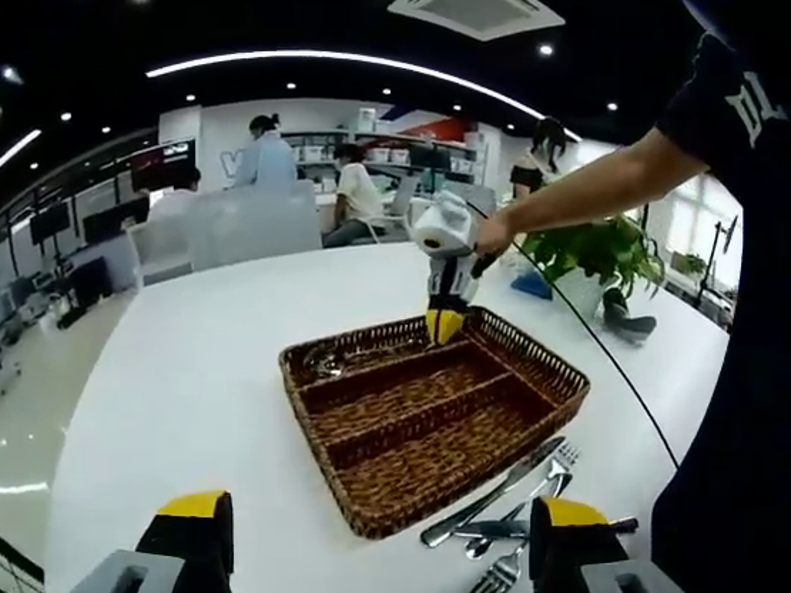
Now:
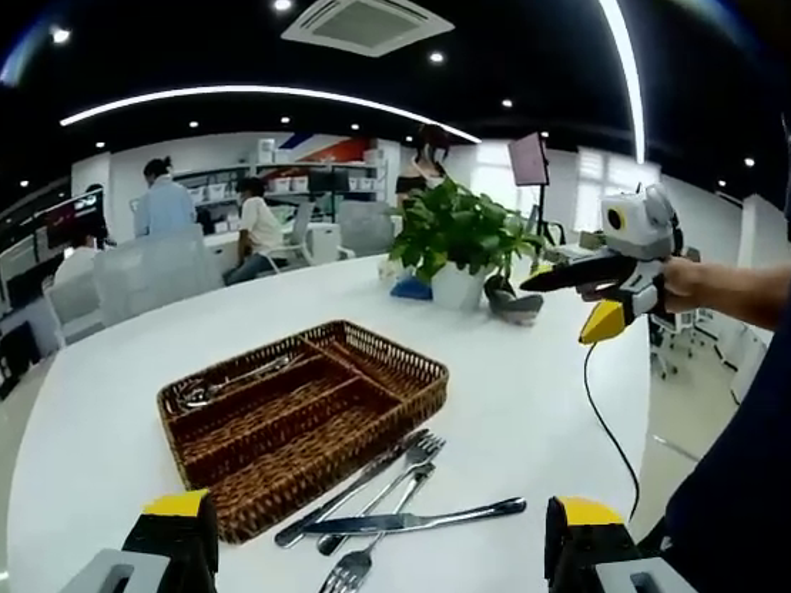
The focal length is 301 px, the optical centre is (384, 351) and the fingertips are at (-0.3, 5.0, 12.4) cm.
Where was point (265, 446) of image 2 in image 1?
[412, 432]
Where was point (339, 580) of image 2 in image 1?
[488, 586]
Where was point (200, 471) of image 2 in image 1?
[339, 451]
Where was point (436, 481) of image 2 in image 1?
[572, 492]
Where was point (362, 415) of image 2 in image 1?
[506, 413]
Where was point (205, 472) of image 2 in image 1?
[344, 453]
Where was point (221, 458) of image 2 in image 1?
[365, 440]
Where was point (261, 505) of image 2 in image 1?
[407, 497]
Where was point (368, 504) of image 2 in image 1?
[512, 508]
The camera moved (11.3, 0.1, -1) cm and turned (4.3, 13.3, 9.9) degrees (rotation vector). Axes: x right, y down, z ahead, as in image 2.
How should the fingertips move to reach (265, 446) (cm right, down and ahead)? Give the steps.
Match in image 1: (412, 432)
Lens distortion: too large to triangulate
Depth by eye ~ 31.8 cm
Right of the camera ~ -13.8 cm
Down from the camera ~ 11.1 cm
From the fingertips = (right, down, depth) - fingertips = (-13.8, 11.1, 31.8) - (-0.3, 5.0, 12.4) = (-13.5, 6.1, 19.4) cm
Would closing now pinch that exact spot? no
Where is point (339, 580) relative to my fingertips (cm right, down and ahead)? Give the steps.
Match in image 1: (488, 586)
Lens distortion: too large to triangulate
Depth by eye ~ 19.6 cm
Right of the camera ~ -3.8 cm
Down from the camera ~ 19.2 cm
From the fingertips = (right, down, depth) - fingertips = (-3.8, 19.2, 19.6) - (-0.3, 5.0, 12.4) = (-3.5, 14.2, 7.2) cm
Would closing now pinch that exact spot? no
